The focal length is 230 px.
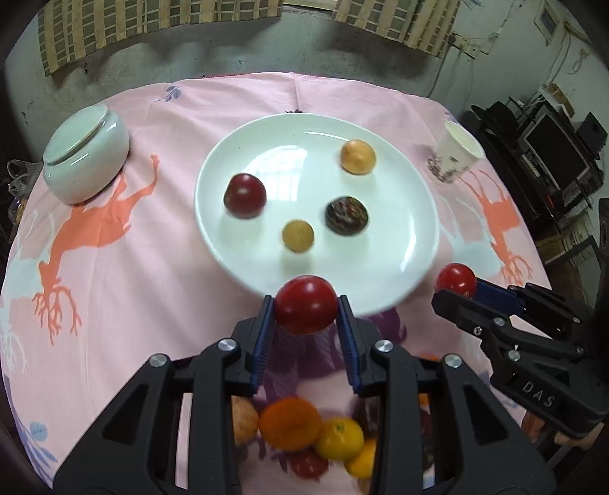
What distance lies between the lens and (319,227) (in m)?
0.230

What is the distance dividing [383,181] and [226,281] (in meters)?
0.218

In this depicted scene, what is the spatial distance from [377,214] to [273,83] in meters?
0.300

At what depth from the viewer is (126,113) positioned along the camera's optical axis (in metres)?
0.262

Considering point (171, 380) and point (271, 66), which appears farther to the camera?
point (271, 66)

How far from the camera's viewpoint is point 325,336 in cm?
18.6

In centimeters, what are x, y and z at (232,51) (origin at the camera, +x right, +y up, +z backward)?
(-25.7, 67.8, -59.7)

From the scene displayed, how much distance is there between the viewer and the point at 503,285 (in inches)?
9.31

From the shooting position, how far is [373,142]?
283 millimetres

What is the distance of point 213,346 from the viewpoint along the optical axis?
76mm

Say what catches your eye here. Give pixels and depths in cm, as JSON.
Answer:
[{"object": "dark fruit", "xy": [346, 214], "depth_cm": 21.5}, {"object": "pink worktop", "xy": [160, 281], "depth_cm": 17.8}]

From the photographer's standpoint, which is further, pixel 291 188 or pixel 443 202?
pixel 443 202

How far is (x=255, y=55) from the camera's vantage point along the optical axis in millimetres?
635

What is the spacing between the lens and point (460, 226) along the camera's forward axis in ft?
0.894

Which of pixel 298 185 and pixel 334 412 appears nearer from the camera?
pixel 334 412

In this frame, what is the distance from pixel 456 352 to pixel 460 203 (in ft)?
0.708

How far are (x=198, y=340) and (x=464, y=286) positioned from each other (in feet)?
0.657

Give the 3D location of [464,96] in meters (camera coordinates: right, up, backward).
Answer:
(0.843, 0.769, -0.840)
